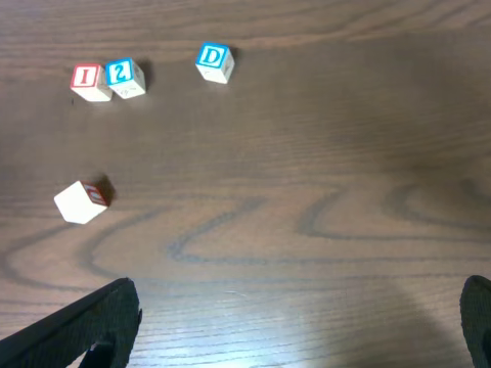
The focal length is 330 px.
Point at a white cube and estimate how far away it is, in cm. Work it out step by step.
Location: (80, 200)
Endpoints: (69, 187), (91, 219)
Size in the image = √((91 − 69)² + (219 − 187)²) = 39 px
Physical size ≈ 3.9 cm
Depth = focal length × physical size / size in the image = 330 × 3.9 / 39 = 33.0 cm
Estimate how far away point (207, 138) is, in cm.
37.3
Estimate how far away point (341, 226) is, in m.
0.340
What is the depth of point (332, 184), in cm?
35.1
